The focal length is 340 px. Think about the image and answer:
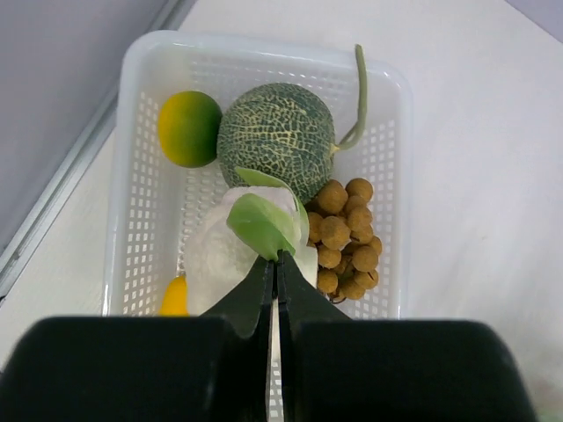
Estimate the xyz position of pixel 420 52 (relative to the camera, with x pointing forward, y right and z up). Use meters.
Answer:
(0.440, 0.178, 0.210)

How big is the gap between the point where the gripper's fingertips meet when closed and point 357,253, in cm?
17.6

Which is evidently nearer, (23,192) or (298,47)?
(298,47)

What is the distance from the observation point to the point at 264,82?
1.067 ft

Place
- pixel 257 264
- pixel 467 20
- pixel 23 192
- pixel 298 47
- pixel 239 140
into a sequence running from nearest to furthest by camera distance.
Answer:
pixel 257 264
pixel 239 140
pixel 298 47
pixel 23 192
pixel 467 20

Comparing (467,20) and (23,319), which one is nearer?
(23,319)

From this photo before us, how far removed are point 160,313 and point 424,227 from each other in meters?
0.326

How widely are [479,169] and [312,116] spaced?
288 millimetres

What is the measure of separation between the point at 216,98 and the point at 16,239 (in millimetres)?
270

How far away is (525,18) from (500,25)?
0.042 m

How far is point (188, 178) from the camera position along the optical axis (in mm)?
382

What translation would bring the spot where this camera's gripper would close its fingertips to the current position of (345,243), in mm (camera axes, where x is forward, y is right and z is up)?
(144, 55, -5)

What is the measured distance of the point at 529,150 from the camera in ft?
1.520

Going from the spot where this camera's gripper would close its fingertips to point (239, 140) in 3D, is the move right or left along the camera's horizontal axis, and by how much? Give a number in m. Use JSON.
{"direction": "left", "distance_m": 0.034}

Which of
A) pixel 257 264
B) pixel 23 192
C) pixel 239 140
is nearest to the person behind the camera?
pixel 257 264

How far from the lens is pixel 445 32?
0.447m

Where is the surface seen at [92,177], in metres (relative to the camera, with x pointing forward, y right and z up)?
(0.378, -0.211, 0.041)

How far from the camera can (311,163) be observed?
0.288m

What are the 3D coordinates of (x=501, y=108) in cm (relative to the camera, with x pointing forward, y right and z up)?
(45.8, 29.6, 14.3)

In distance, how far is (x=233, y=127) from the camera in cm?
29.0

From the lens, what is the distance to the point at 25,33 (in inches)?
10.31

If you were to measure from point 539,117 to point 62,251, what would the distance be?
0.628 m

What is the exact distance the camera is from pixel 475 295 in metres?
0.443

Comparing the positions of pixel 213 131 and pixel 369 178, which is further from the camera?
pixel 369 178

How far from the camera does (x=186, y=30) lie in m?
0.394

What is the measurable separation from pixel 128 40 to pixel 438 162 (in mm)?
401

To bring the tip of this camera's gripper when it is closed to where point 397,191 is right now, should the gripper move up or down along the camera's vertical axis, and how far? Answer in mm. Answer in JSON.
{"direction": "up", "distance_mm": 41}
